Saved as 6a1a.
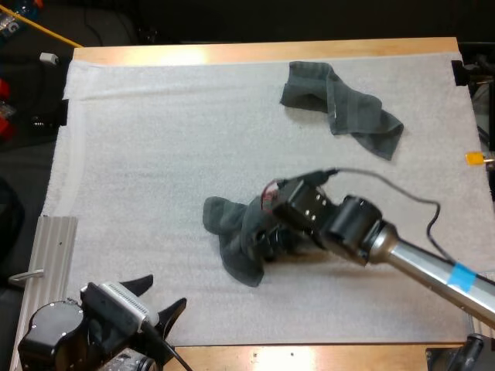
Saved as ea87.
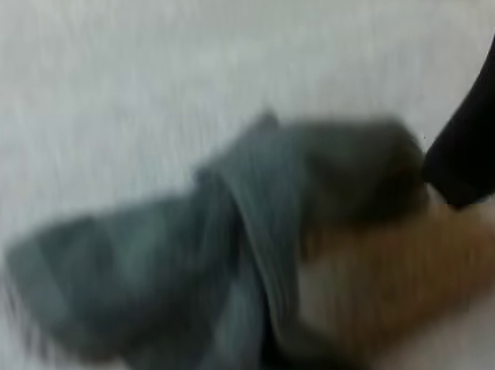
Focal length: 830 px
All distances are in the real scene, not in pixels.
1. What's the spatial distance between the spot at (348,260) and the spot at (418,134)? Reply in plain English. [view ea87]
About 10.3cm.
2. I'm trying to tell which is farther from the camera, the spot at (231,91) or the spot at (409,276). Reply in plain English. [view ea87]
That's the spot at (231,91).
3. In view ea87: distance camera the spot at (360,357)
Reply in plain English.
Roughly 39.0cm.
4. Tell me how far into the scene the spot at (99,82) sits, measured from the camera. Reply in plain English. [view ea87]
Looks like 49.0cm.
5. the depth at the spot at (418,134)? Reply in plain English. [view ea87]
Looks like 48.6cm.
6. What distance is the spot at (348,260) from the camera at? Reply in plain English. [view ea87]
42.7cm, roughly.
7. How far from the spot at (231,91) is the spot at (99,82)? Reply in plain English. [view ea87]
roughly 7.6cm
